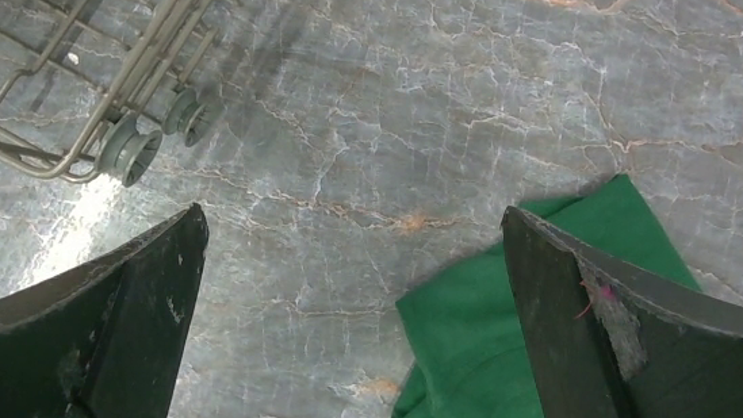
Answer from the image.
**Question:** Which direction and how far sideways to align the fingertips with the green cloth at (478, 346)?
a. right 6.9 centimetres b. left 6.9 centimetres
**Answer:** a. right 6.9 centimetres

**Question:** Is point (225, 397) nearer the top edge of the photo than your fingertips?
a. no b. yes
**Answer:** a. no

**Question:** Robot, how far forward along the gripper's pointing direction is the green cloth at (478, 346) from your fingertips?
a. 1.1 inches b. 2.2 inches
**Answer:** a. 1.1 inches

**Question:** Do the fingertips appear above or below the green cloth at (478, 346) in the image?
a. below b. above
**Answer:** b. above

